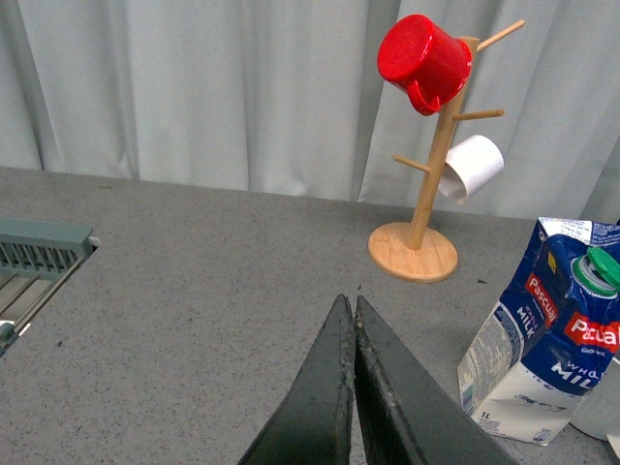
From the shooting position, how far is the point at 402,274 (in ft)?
1.706

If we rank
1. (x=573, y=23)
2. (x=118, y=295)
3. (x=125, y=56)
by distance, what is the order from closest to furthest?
1. (x=118, y=295)
2. (x=573, y=23)
3. (x=125, y=56)

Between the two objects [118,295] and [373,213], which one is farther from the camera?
[373,213]

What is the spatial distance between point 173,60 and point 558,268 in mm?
568

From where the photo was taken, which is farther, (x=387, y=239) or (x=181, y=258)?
(x=387, y=239)

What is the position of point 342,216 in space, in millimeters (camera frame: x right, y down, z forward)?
(54, -37, 644)

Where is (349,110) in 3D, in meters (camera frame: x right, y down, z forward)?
(0.061, -0.196, 0.594)

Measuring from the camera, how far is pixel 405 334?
0.447 metres

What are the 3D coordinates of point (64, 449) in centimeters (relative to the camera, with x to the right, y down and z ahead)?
(-20.4, 17.5, 31.9)

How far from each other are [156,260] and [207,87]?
276 mm

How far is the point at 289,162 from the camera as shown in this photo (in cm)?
66.1

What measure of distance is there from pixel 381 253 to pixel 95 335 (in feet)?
1.209

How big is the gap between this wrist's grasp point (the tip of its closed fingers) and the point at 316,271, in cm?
42.4

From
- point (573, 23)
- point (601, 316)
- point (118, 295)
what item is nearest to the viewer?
point (601, 316)

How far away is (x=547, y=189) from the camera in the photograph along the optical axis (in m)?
0.644

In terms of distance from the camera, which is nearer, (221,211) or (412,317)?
(412,317)

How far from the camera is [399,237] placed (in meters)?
0.583

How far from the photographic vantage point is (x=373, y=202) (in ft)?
2.249

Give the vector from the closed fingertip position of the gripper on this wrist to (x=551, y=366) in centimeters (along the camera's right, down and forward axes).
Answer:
(16.1, 6.8, 16.7)

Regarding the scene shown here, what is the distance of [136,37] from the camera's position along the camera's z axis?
56.5 centimetres

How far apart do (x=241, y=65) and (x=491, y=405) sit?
54.0cm

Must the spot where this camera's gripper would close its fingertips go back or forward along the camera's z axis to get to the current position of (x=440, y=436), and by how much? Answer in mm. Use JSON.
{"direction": "back", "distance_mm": 43}

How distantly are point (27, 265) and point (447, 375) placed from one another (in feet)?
1.975

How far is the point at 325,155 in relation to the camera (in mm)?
641

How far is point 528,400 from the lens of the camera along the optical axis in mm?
301

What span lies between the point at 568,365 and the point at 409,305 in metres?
0.233

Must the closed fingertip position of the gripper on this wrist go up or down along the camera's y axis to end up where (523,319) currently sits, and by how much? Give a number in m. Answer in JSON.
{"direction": "down", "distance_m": 0.045}
